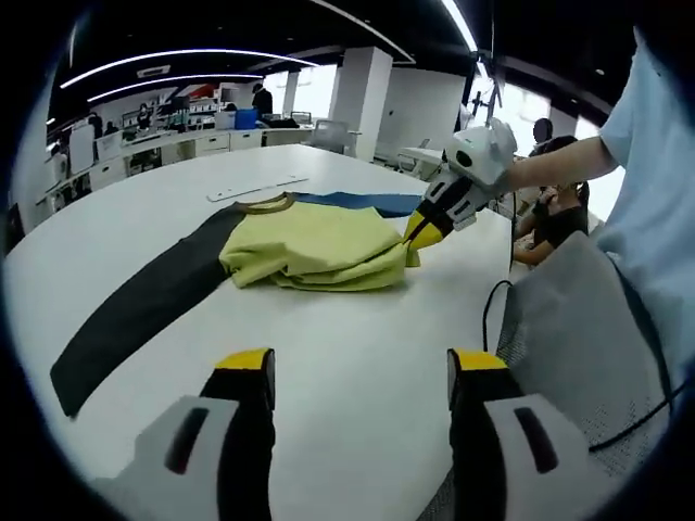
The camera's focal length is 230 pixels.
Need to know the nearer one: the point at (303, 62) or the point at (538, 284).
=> The point at (538, 284).
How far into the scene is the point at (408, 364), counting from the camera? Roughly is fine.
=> 20 cm.
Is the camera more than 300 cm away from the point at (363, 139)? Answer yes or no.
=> Yes.
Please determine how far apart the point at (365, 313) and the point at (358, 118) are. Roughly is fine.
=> 446 cm.
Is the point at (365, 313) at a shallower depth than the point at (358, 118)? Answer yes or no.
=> Yes.
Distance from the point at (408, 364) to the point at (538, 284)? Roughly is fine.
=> 24 cm.
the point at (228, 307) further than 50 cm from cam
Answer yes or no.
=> No.
